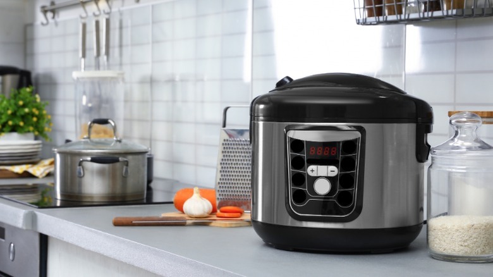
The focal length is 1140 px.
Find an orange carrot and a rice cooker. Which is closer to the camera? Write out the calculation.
Orange carrot: at (188, 194), depth ≈ 230.7 cm
Rice cooker: at (338, 164), depth ≈ 188.6 cm
Depths: 188.6 < 230.7
Closer: rice cooker
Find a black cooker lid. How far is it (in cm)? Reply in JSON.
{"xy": [339, 102], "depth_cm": 187.9}
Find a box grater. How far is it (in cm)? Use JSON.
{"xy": [234, 166], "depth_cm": 230.1}
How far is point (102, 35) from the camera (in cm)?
348.0
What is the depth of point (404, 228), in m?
1.907
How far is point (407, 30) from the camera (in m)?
2.304
